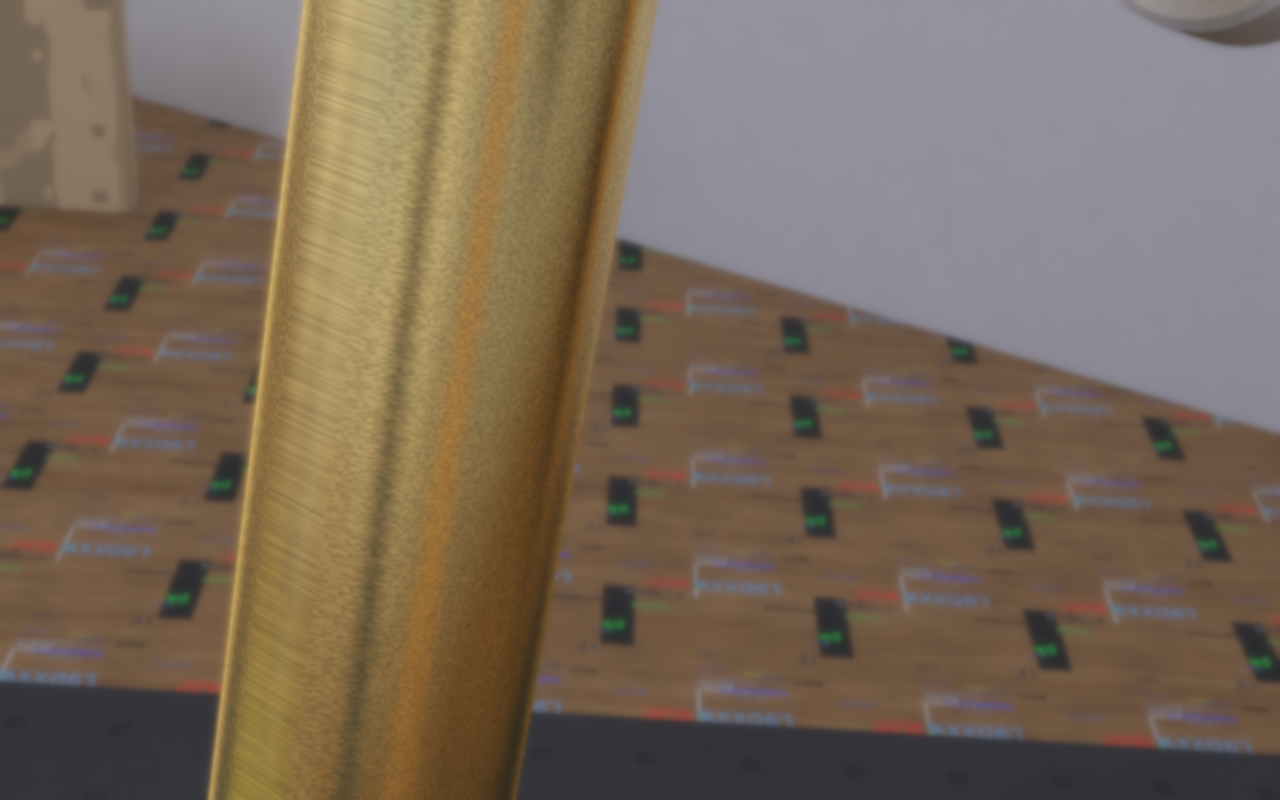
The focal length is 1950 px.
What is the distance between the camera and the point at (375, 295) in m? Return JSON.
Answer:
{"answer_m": 0.248}
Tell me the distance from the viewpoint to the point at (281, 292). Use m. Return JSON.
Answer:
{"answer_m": 0.260}
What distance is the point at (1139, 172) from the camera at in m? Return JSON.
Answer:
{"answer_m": 2.606}
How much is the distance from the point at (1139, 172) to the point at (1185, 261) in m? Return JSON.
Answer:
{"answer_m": 0.136}
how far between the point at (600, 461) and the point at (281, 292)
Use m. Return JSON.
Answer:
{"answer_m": 2.212}
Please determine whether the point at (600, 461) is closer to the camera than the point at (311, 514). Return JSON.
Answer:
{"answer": false}
